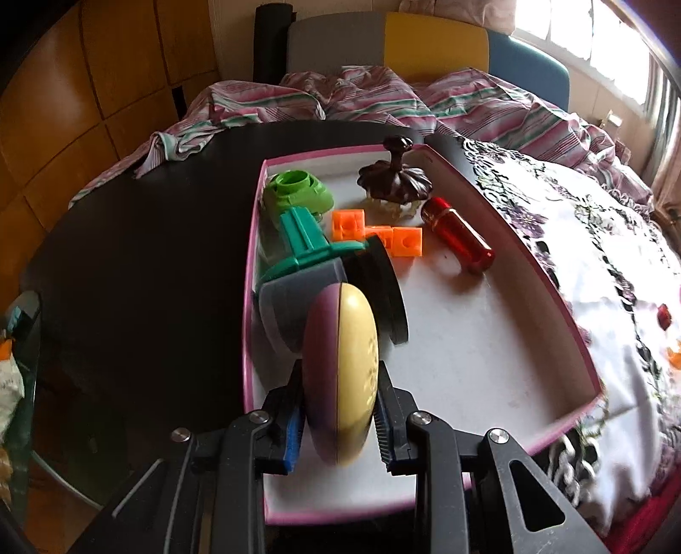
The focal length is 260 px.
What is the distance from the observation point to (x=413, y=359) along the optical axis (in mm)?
142

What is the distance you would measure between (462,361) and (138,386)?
21.9 cm

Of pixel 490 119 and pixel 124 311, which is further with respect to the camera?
pixel 490 119

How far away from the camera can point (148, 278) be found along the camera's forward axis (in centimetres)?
20.2

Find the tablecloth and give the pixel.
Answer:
(605,264)

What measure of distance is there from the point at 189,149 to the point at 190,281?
0.357m

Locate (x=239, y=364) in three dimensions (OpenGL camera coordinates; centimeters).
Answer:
(-6.2, -4.1, -15.2)

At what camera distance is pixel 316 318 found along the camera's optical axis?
0.086 m

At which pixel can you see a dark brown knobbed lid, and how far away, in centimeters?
[393, 177], 19.3 centimeters

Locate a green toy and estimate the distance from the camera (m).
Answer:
(299, 197), 0.181 m

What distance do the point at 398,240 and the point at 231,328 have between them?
0.425ft

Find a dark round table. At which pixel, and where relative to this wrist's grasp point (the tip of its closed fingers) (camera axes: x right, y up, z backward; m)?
(141,256), offset (-0.214, 0.080, -0.092)

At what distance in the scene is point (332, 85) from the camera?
57.0 cm

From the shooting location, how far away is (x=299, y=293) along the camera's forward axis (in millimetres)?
120

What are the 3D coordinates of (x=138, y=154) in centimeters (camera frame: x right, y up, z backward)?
(-54.4, 39.1, -47.1)

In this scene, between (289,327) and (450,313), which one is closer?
(289,327)

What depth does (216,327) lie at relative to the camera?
0.168 meters

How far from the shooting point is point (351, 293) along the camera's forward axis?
0.088 meters

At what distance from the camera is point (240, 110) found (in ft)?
1.420

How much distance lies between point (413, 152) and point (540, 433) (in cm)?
29.4

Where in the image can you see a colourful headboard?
[435, 43]

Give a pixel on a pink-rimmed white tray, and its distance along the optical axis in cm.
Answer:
(476, 353), 14.0 cm

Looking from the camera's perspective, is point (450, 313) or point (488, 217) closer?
point (450, 313)
